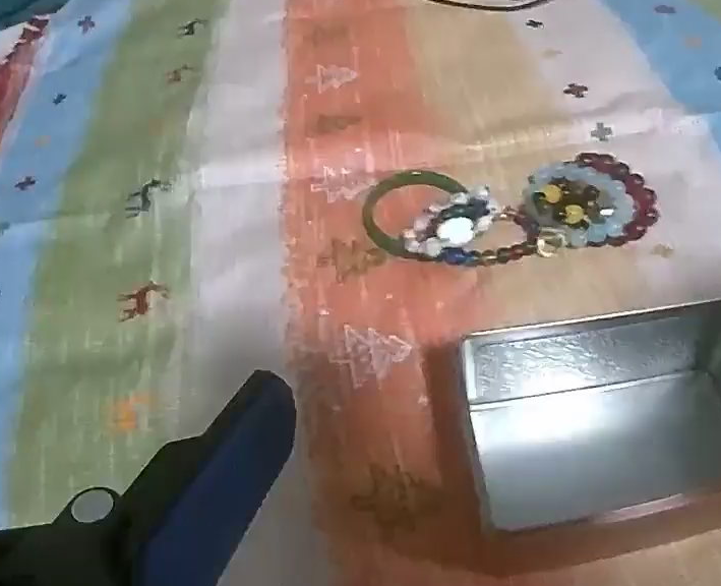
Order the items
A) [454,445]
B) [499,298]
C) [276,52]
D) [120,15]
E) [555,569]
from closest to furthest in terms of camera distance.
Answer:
[555,569], [454,445], [499,298], [276,52], [120,15]

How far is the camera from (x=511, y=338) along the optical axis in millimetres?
263

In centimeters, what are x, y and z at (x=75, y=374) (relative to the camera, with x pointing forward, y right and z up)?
(35.2, -17.6, -5.3)

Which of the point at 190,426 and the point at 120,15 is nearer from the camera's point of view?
the point at 190,426

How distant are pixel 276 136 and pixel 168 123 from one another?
3.93 inches

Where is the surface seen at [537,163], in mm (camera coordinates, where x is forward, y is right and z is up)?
(413, 121, 90)

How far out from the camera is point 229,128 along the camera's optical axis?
465 mm

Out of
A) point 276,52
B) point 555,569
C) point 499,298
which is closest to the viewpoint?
point 555,569

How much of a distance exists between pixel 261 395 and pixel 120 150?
41.4 centimetres

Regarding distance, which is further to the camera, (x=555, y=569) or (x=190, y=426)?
(x=190, y=426)

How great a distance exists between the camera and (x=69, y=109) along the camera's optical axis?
519mm

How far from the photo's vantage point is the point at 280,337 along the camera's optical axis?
0.348m

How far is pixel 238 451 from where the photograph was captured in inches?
4.07

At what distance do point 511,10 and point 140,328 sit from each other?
43.3 centimetres

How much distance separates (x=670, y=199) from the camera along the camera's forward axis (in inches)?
14.81

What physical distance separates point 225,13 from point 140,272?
1.047 ft

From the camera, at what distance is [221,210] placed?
41.4 cm

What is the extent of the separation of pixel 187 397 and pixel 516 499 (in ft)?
0.586

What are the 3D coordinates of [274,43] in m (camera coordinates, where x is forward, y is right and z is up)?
(0.535, -0.088, 0.219)

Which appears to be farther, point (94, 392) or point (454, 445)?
point (94, 392)

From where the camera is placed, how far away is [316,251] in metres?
0.384

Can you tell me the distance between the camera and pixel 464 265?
1.212 feet

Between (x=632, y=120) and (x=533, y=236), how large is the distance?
0.143 meters
